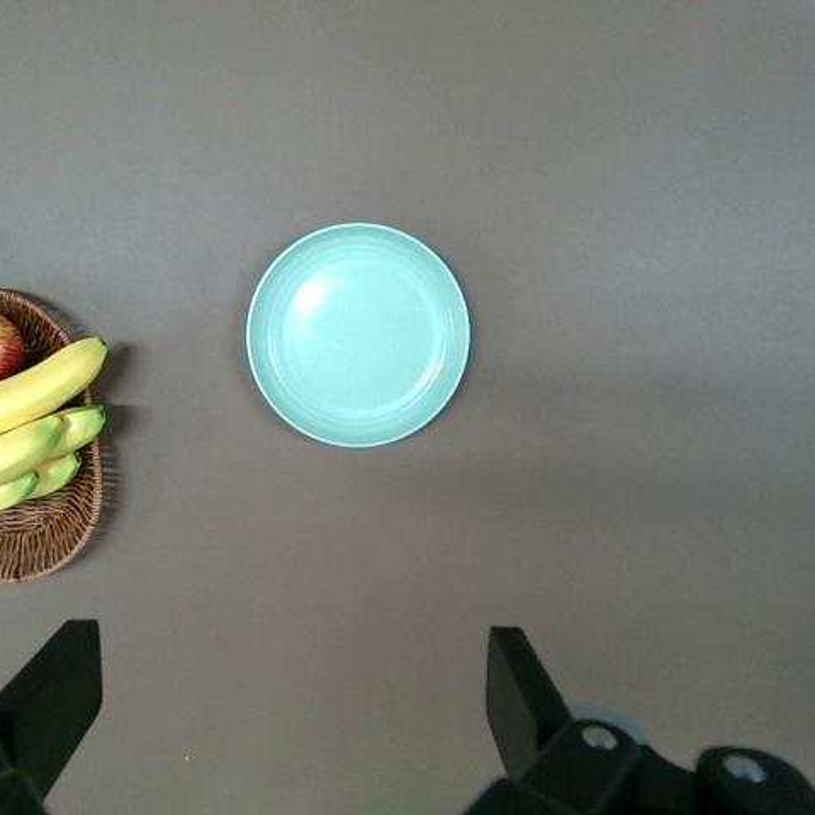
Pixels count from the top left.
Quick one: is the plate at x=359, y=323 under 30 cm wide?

Yes

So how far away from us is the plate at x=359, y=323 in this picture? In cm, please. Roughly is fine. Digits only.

60

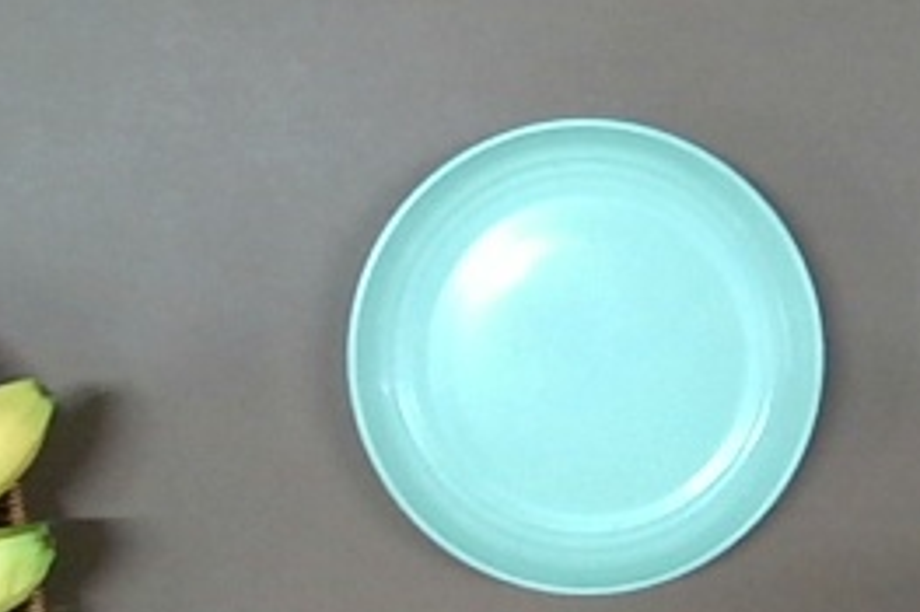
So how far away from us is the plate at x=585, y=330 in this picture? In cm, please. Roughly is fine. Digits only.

59

